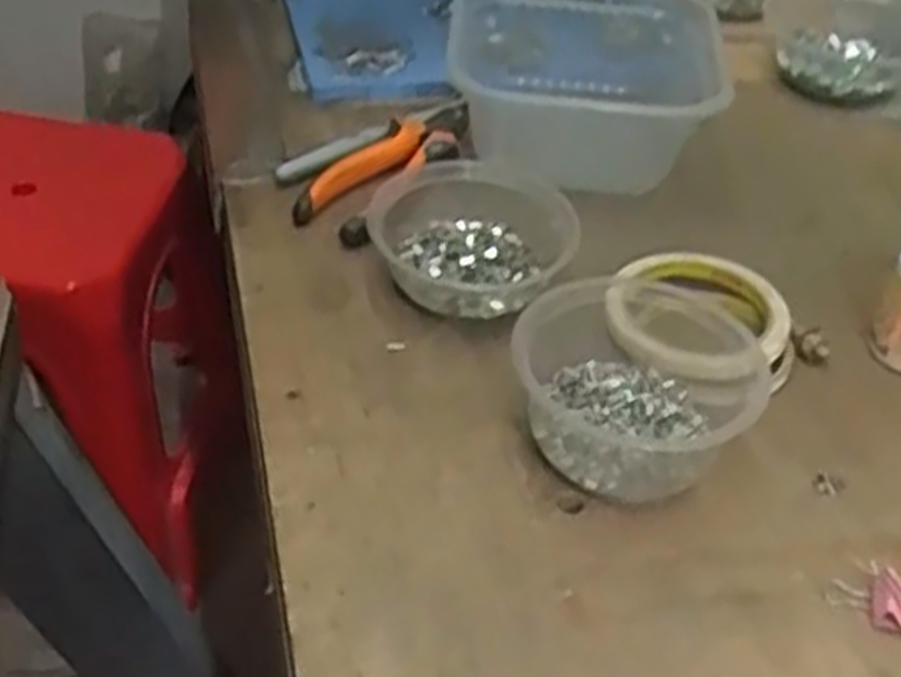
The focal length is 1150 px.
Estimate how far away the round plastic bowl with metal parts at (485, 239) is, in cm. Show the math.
Opposite edges: (367, 233), (581, 233)
Physical size parallel to the image plane: about 12.3 cm
Size in pixels = 581 - 367 = 214 px
Depth = focal length * physical size / size in pixels = 1150 * 12.3 / 214 = 66.1 cm
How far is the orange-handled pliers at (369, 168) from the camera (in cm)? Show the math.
Opposite edges: (292, 206), (467, 105)
Physical size parallel to the image plane: about 13.0 cm
Size in pixels = sqrt((467 - 292)^2 + (206 - 105)^2) = 202 px
Depth = focal length * physical size / size in pixels = 1150 * 13.0 / 202 = 74.0 cm
